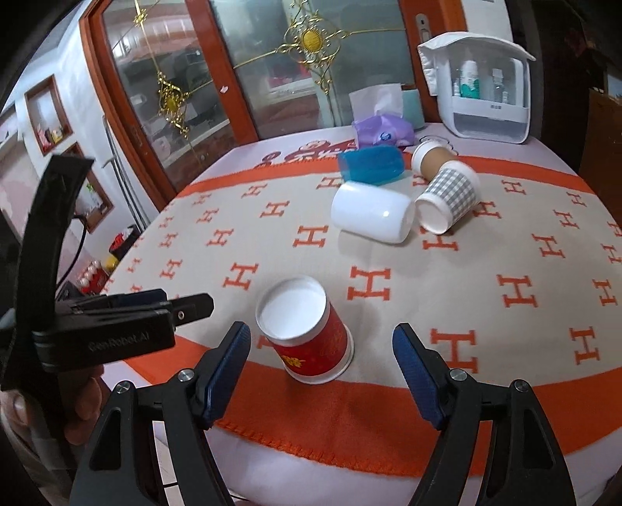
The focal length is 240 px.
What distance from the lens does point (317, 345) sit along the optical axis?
163 millimetres

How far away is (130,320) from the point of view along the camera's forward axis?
0.09 meters

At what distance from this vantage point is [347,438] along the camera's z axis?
0.16m

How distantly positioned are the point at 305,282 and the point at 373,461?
0.521ft

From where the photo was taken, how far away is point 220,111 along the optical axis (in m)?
0.84

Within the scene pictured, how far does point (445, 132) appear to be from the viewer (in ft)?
1.75

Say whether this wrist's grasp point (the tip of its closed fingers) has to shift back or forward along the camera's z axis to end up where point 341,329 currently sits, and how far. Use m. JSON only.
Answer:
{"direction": "forward", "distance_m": 0.064}

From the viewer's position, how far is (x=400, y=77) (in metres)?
0.56

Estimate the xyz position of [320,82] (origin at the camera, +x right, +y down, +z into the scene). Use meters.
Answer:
(-0.005, -0.632, 0.637)

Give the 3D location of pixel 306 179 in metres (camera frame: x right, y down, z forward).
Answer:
(-0.030, -0.183, 0.471)

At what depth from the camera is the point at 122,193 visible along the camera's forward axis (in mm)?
1068

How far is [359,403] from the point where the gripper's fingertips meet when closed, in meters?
0.10

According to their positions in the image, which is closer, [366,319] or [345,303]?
[366,319]

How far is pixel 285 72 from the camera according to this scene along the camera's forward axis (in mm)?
621

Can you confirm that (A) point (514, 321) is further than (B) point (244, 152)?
No

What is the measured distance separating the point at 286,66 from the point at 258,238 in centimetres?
68.7

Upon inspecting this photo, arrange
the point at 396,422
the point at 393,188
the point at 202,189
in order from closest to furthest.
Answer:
the point at 396,422
the point at 393,188
the point at 202,189

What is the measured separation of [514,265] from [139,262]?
69.6cm

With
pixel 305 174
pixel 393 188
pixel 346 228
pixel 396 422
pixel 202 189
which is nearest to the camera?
pixel 396 422

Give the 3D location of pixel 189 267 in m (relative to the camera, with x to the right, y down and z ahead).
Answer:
(-0.228, 0.000, 0.367)

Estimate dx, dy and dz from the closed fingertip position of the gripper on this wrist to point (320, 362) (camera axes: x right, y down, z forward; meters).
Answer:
(-0.002, 0.038, 0.050)

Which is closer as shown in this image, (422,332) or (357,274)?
(422,332)

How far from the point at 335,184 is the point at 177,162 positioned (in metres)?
1.16

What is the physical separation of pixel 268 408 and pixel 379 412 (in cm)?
10.1

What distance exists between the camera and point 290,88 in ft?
2.20

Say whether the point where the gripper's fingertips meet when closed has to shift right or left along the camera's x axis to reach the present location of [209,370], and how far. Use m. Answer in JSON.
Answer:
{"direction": "left", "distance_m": 0.043}

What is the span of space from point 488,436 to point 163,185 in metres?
1.62
